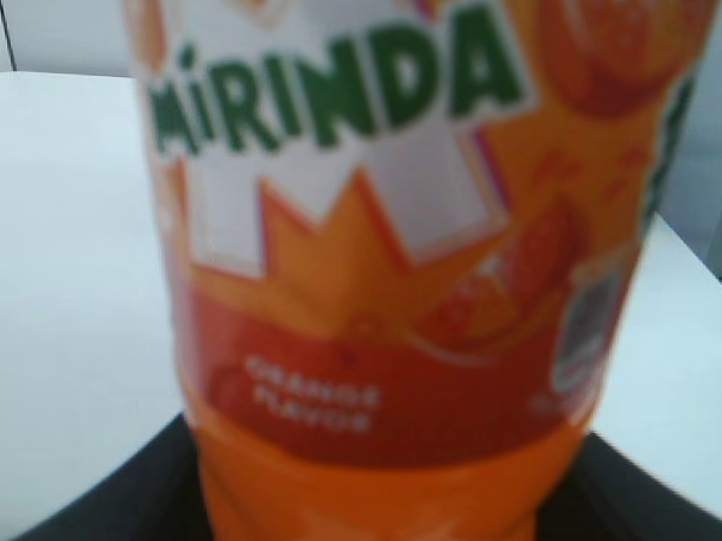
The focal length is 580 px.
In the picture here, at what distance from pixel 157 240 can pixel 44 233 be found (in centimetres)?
6.4

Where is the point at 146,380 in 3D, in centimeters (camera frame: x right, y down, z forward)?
(-8.9, 4.6, 24.7)

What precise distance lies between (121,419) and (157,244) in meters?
0.14

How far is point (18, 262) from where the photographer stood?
0.31 meters

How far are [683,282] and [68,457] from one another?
33.2cm

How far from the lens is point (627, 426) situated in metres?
0.24

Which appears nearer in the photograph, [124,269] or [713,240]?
[124,269]

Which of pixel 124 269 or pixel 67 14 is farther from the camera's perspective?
pixel 67 14

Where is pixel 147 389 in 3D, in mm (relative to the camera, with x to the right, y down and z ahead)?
(-87, 49, 242)

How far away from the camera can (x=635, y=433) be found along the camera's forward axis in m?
0.24

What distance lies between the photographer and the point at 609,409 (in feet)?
0.82

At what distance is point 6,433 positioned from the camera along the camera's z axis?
0.703ft

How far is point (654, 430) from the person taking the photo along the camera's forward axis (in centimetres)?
24.5

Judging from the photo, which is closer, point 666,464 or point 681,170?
point 666,464

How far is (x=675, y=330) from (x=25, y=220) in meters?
0.37

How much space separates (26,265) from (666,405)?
1.045 feet

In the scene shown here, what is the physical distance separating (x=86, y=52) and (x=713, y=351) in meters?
0.66

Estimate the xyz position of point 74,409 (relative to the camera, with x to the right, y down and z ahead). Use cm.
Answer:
(-11.0, 5.4, 22.8)

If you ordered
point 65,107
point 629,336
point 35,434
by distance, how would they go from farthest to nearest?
1. point 65,107
2. point 629,336
3. point 35,434

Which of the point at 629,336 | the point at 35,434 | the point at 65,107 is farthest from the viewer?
the point at 65,107

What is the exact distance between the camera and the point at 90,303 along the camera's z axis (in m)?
0.29

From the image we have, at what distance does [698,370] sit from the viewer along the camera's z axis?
0.28 metres

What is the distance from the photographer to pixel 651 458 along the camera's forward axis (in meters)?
0.23
